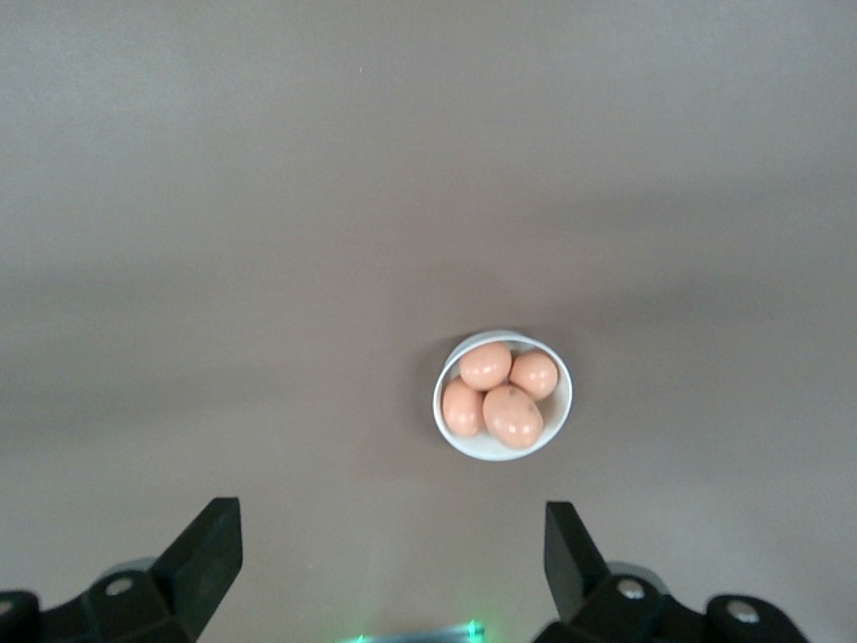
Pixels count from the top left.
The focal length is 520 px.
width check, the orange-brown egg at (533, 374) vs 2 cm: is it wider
Yes.

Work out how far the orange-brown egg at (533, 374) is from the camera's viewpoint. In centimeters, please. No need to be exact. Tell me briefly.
Roughly 43 cm.

